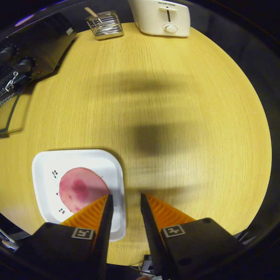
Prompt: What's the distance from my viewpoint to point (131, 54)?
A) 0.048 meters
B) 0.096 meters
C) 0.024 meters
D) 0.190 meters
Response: D

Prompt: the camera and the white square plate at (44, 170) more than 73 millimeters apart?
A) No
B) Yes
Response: B

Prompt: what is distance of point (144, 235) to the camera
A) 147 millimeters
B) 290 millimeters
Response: A

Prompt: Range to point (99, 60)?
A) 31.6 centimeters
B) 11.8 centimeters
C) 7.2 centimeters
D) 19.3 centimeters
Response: D

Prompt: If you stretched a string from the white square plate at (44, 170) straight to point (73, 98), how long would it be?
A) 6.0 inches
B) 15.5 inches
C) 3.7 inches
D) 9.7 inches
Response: A

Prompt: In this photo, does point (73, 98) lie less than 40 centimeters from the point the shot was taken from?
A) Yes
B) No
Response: A

